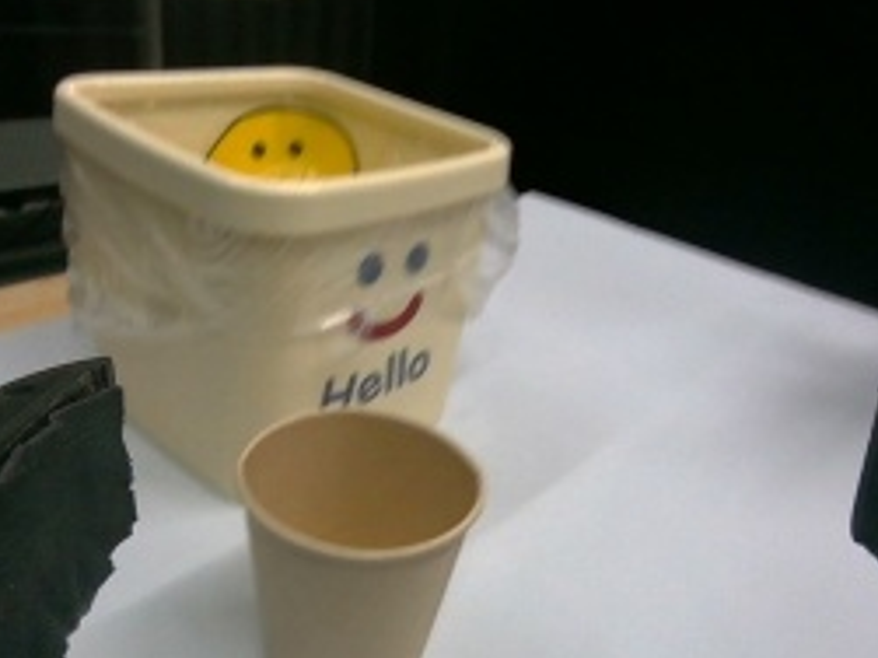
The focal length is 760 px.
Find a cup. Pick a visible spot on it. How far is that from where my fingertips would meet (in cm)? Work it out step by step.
Where the fingertips would meet: at (484, 415), depth ≈ 11.4 cm
Cup: at (358, 582), depth ≈ 20.7 cm
Forward = object depth - fingertip depth = 20.7 - 11.4 = 9.3 cm
Right of the fingertips ≈ -2.6 cm
Down from the fingertips ≈ 5.2 cm
Distance = √(forward² + right² + down²) = √(9.3² + (-2.6)² + 5.2²) = 11.0 cm
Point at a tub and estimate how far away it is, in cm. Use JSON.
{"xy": [274, 260], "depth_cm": 26.9}
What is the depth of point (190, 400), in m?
0.325
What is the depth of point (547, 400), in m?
0.444
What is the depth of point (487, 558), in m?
0.324
